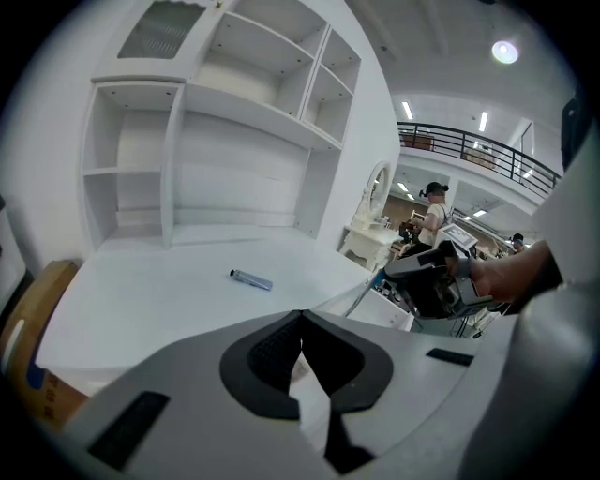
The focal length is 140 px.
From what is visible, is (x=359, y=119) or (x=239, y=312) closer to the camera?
(x=239, y=312)

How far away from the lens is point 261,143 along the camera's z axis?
0.621 metres

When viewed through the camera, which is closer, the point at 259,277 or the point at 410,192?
the point at 259,277

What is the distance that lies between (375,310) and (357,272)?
0.184 metres

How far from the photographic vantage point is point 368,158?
1.254 meters

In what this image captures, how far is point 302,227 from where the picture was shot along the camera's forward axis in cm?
90.5

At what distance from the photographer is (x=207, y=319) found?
224 millimetres

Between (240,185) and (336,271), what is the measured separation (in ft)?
1.982

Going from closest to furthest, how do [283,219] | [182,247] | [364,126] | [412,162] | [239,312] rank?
[239,312], [182,247], [283,219], [364,126], [412,162]

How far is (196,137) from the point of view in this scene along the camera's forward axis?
1.440ft

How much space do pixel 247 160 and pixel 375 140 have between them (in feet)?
4.504

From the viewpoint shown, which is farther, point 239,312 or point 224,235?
point 224,235

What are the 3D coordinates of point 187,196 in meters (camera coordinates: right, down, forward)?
(-0.499, -0.200, 0.521)

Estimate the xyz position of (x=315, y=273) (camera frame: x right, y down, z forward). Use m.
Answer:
(0.056, 0.111, 0.478)

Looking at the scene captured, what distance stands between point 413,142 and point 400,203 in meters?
2.087

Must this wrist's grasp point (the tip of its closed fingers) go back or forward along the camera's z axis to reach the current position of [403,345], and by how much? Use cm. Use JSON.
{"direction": "back", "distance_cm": 6.4}

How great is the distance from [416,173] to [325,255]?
4634 millimetres

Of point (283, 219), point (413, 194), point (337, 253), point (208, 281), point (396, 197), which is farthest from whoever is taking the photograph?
point (396, 197)

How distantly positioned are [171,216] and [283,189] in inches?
23.37

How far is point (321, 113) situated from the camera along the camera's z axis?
684 millimetres

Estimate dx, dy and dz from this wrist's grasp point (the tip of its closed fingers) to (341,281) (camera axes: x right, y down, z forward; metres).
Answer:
(0.139, 0.087, 0.359)

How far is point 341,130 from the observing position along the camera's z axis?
2.010ft

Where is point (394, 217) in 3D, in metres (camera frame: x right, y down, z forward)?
(3.466, -0.846, 4.578)

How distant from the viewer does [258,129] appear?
0.578 metres

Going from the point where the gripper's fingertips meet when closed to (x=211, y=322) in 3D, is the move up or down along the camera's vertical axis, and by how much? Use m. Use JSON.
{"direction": "down", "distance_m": 0.100}

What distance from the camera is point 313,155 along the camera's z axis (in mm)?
781

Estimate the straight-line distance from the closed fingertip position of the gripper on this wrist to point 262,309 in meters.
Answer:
0.220
